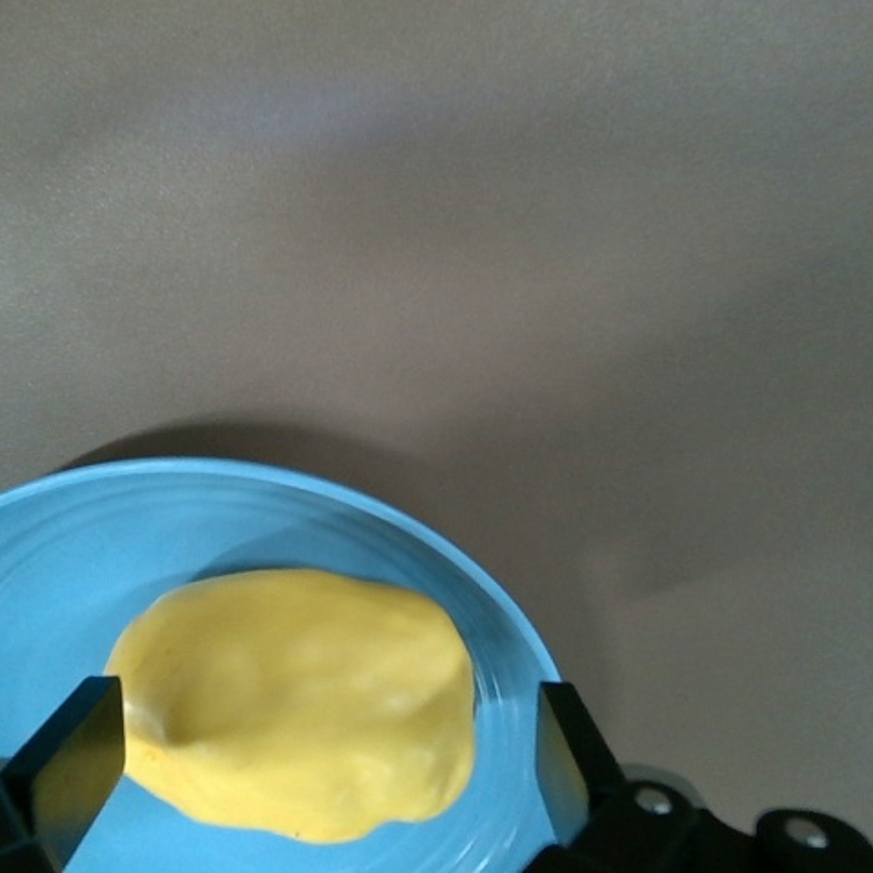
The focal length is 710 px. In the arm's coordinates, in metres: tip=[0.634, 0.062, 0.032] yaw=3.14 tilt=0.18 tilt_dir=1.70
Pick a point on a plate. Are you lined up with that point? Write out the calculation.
Plate: pixel (8, 604)
Spot straight below the gripper: (336, 695)
Offset right in the picture ≈ -0.088 m
Offset up in the picture ≈ 0.010 m
Picture right, in the arm's axes = (cos(yaw), sin(yaw)) = (cos(3.14), sin(3.14)) = (-1.000, 0.002)
Picture up, in the arm's axes = (-sin(yaw), cos(yaw)) = (-0.002, -1.000)
Move = offset right × picture right + offset up × picture up = -0.088 × (-1.000, 0.002) + 0.010 × (-0.002, -1.000) = (0.088, -0.010) m
New position = tip + move = (0.634, 0.062) + (0.088, -0.010) = (0.722, 0.052) m
Distance to move = √(0.088² + (-0.010)²) = 0.089 m
Lined up (within 0.02 m)? 0.089 ≥ 0.02, so no
